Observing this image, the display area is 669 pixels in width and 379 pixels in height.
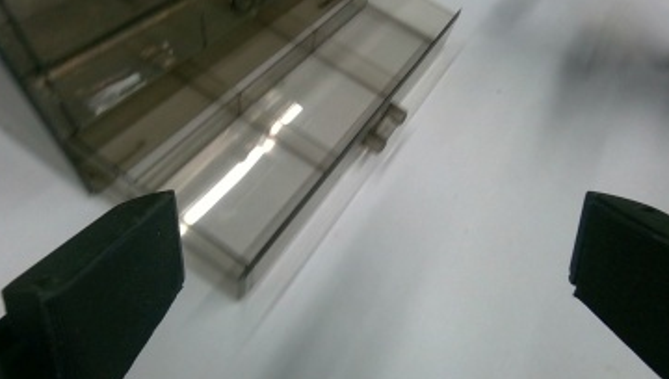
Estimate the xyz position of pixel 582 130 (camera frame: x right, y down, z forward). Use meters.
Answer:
(0.170, -0.040, 0.271)

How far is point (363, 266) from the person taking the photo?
0.196 meters

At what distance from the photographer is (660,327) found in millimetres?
68

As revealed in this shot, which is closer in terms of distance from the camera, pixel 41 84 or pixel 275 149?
pixel 41 84

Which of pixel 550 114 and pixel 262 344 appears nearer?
pixel 262 344

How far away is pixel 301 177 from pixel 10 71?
0.417 ft

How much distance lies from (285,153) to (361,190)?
0.152ft

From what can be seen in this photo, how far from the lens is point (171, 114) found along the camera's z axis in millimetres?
221

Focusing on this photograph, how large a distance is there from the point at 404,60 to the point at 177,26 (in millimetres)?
157

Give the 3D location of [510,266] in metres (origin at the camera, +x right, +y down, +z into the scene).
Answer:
(0.091, 0.040, 0.209)

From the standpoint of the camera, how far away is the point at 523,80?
0.288 meters

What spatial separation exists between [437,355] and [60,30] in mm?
192

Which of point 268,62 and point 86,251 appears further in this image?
point 268,62

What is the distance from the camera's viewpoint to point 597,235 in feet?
0.262

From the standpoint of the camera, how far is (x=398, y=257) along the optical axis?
7.94 inches

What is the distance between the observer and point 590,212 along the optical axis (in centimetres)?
8.1

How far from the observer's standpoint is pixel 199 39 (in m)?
0.192

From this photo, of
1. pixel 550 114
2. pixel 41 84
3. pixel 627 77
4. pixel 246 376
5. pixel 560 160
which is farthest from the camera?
pixel 627 77

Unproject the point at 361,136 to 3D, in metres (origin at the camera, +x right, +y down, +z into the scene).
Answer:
(0.014, -0.027, 0.205)

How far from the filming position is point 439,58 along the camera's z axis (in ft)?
0.938

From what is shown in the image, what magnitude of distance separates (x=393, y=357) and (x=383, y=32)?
21.9 centimetres

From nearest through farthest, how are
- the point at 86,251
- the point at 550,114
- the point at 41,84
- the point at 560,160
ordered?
1. the point at 86,251
2. the point at 41,84
3. the point at 560,160
4. the point at 550,114

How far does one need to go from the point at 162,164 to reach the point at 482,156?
0.182m
